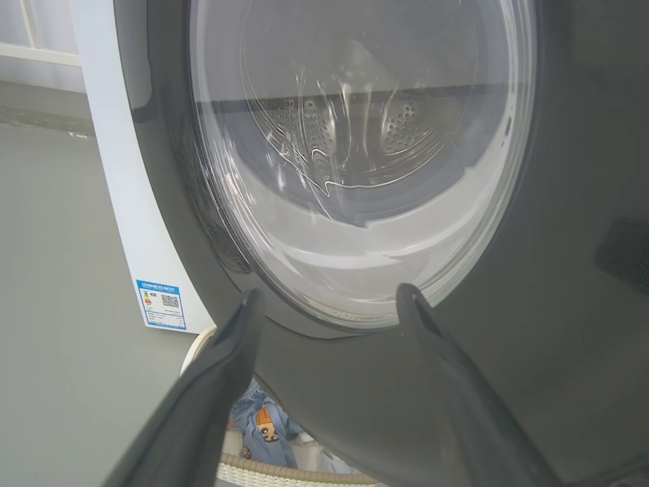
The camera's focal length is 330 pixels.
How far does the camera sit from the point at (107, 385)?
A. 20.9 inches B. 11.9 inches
A
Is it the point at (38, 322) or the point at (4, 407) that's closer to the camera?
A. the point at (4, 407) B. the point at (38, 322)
A
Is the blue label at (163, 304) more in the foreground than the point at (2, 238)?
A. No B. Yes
B
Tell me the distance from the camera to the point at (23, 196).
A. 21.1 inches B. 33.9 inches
B
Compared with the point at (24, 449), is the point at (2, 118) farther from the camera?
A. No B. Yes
B
